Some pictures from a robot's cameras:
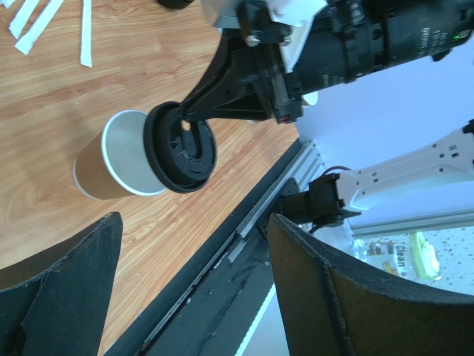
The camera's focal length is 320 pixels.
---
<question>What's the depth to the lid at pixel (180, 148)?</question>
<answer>11.4 inches</answer>
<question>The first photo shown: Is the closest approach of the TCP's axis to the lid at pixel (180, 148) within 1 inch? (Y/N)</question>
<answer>N</answer>
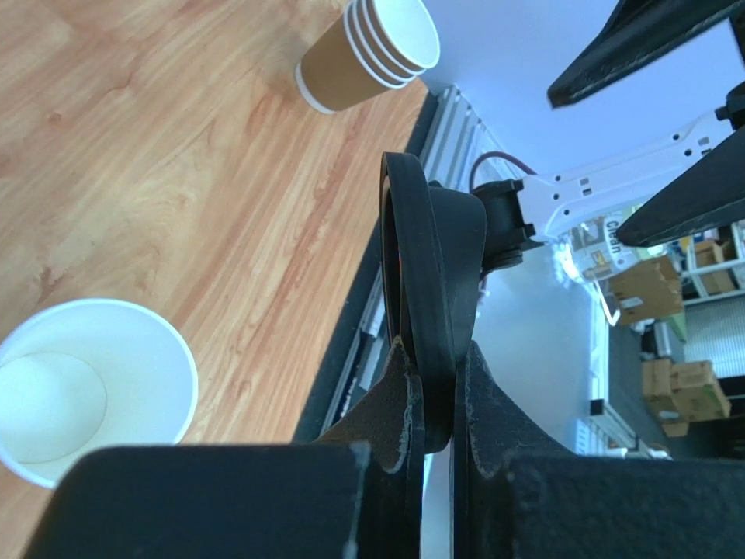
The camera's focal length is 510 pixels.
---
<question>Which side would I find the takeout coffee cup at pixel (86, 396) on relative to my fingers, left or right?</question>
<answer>Left</answer>
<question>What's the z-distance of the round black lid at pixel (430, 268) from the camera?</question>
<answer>4.4 inches</answer>
